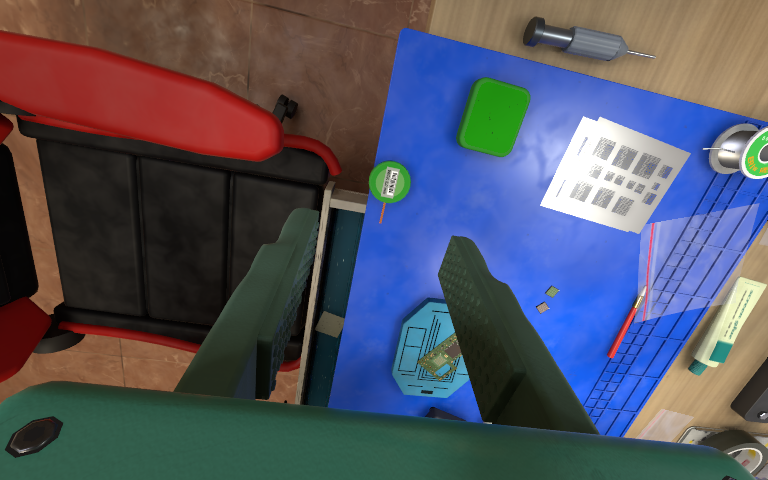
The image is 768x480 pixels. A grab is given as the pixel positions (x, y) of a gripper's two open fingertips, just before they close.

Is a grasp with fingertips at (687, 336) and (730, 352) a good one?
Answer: Yes

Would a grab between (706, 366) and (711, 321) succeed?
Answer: No

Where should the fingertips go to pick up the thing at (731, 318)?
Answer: [[694, 321], [732, 352]]

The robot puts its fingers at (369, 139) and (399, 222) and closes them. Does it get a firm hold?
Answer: Yes

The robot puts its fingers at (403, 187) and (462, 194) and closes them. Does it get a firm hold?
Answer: No

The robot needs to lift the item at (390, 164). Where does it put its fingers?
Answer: [[358, 193], [420, 168]]

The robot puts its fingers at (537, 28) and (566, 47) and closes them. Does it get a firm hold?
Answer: No

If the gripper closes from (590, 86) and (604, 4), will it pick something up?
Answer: Yes

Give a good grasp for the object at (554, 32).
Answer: [[581, 73], [600, 16]]

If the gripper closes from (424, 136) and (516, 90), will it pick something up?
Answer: No

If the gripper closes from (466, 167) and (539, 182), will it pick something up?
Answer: No

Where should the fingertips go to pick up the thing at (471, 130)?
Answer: [[449, 108], [527, 128]]

